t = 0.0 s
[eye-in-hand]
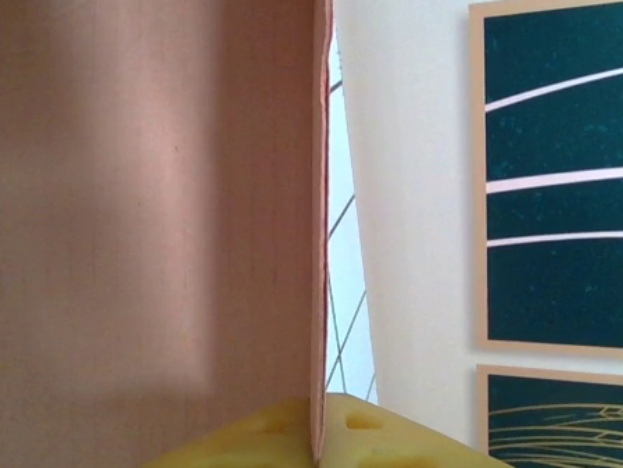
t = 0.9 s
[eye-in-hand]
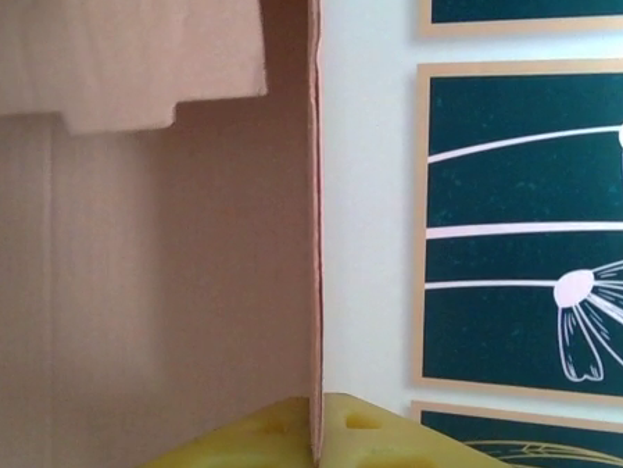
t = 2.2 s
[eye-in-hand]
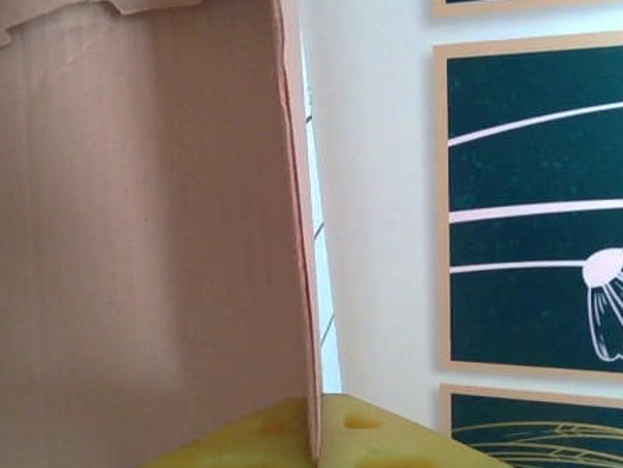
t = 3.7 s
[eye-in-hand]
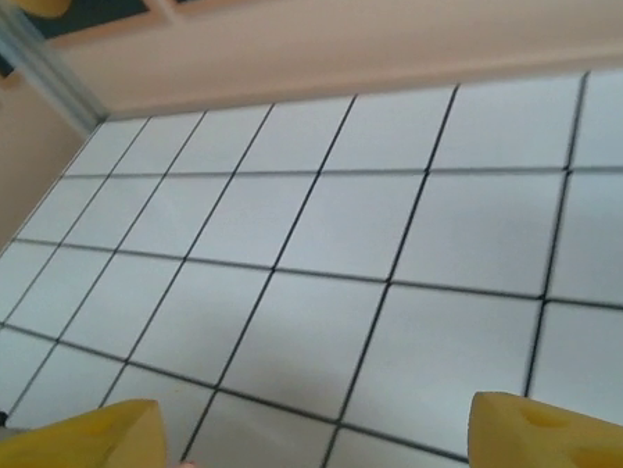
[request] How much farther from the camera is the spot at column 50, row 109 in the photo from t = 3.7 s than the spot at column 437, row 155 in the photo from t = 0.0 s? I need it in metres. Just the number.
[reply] 0.270
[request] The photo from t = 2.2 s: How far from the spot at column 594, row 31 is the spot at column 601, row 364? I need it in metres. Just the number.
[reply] 0.314
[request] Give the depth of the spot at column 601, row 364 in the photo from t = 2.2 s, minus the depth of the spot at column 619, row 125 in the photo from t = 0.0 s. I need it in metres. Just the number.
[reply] 0.101
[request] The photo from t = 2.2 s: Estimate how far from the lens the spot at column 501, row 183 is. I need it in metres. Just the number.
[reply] 0.489
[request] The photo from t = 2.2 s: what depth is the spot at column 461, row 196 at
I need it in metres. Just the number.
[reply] 0.502
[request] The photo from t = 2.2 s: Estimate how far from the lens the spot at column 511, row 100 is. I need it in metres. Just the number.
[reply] 0.457
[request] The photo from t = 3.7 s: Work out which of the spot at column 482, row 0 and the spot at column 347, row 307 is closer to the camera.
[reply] spot at column 347, row 307
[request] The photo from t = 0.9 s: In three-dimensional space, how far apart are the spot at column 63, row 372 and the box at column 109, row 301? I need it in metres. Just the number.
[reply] 0.018
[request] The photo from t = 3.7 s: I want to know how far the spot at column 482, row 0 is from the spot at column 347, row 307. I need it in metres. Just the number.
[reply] 0.268
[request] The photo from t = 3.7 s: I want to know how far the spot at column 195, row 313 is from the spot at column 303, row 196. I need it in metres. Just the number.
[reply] 0.131
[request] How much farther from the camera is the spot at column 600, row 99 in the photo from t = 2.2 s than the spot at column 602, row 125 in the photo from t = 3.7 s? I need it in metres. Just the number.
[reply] 0.064
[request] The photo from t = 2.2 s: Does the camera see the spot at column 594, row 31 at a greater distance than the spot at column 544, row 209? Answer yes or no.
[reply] no
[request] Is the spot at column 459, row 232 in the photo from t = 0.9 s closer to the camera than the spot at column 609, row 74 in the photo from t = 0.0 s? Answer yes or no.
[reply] no
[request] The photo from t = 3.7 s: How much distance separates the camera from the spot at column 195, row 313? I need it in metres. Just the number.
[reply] 0.440
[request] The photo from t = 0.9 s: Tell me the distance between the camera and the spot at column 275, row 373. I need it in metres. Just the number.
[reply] 0.106
